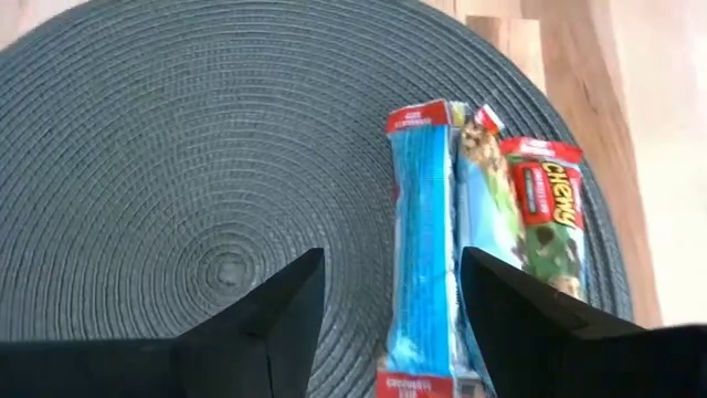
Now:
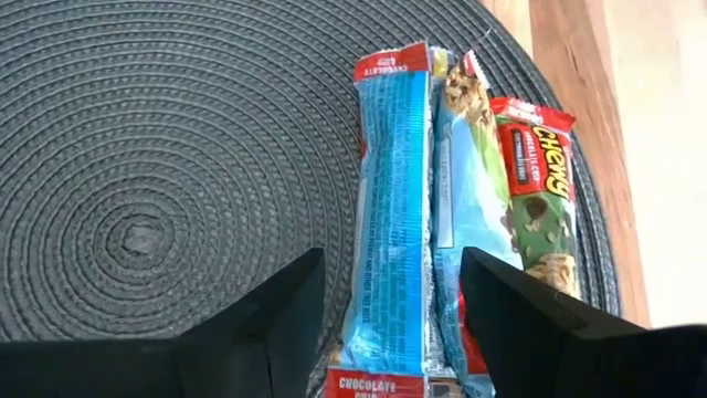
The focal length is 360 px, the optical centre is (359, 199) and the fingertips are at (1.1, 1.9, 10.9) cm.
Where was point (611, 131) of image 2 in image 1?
[623, 154]
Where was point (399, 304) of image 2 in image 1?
[429, 320]
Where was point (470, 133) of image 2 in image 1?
[483, 178]
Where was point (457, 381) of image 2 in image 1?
[481, 382]
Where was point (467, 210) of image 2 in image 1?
[483, 242]
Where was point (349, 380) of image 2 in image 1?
[394, 380]
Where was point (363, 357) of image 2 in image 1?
[404, 362]
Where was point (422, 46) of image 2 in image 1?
[441, 103]
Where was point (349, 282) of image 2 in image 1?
[391, 301]
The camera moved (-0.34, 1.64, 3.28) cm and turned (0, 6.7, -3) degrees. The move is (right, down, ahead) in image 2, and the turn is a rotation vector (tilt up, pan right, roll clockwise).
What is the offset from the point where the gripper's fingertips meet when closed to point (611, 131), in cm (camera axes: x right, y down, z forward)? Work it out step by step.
Same point in image 1: (623, 154)
Lens distortion: small
Corrected for the turn = (623, 154) rotated by (0, -6.7, 3) degrees = (565, 169)
Disparity in x = 565 − 611 = -46 px
Pixels from centre = 565 − 359 = 206 px
Depth = (focal length × move right − pixels from centre × move ahead) / disparity = (360 × (-0.34) − 206 × 3.28) / (-46) = (-122.4 − 675.68) / (-46) = -798.08 / (-46) = 17.3 cm
Right of the camera ≈ 12.3 cm
Down from the camera ≈ -3.3 cm
From the fingertips = (right, down, depth) − fingertips = (12.3, -3.3, 17.3) − (1.1, 1.9, 10.9) = (11.2, -5.2, 6.4) cm
Between the fingers? no
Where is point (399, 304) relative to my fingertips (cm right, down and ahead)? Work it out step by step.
Same point in image 1: (429, 320)
Lens distortion: small
Corrected for the turn = (429, 320) rotated by (0, -6.7, 3) degrees = (380, 321)
Disparity in x = 380 − 399 = -19 px
Pixels from centre = 380 − 359 = 21 px
Depth = (focal length × move right − pixels from centre × move ahead) / disparity = (360 × (-0.34) − 21 × 3.28) / (-19) = (-122.4 − 68.88) / (-19) = -191.28 / (-19) = 10.1 cm
Right of the camera = (x − centre x) × depth / focal length = (399 − 359) × 10.1 / 360 = 1.1 cm
Down from the camera = (y − centre y) × depth / focal length = (304 − 199) × 10.1 / 360 = 2.9 cm
From the fingertips = (right, down, depth) − fingertips = (1.1, 2.9, 10.1) − (1.1, 1.9, 10.9) = (0.0, 1.0, -0.8) cm
Between the fingers? yes
